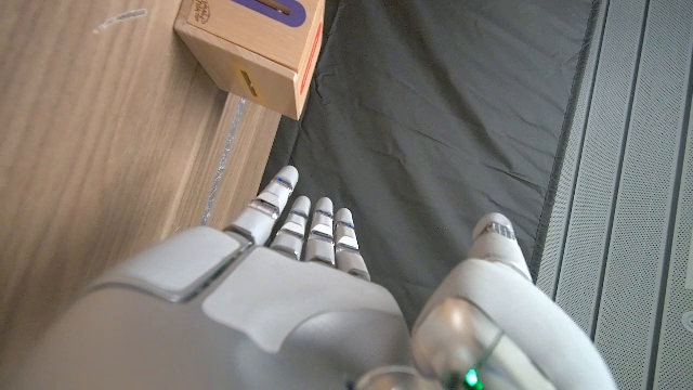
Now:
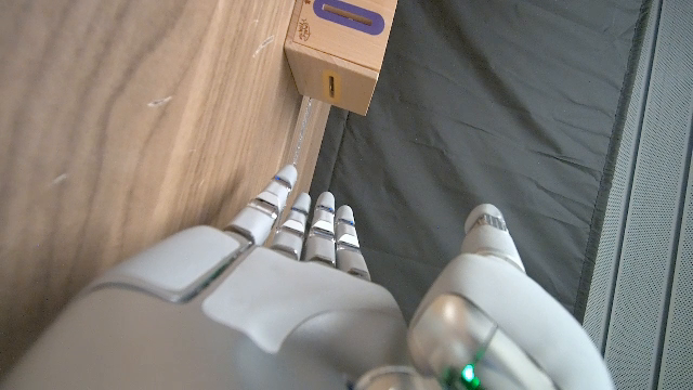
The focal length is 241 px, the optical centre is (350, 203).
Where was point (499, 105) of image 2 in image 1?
[457, 118]
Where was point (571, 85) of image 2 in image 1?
[523, 104]
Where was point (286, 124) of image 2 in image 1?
[196, 123]
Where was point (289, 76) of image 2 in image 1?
[194, 65]
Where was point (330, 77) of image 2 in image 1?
[242, 72]
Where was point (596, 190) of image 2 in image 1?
[541, 205]
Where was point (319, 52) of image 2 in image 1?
[222, 40]
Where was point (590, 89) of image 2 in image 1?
[539, 110]
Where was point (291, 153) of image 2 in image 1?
[215, 156]
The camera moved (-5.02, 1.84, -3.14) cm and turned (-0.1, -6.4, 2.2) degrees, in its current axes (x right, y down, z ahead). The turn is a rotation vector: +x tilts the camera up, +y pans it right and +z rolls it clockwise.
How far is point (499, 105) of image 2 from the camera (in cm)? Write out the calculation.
Match in image 1: (457, 118)
Lens distortion: small, but non-square pixels can throw off triangulation
Depth by eye: about 68.6 cm
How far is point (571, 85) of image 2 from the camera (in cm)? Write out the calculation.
Match in image 1: (523, 104)
Lens distortion: small, but non-square pixels can throw off triangulation
Depth by eye: about 70.3 cm
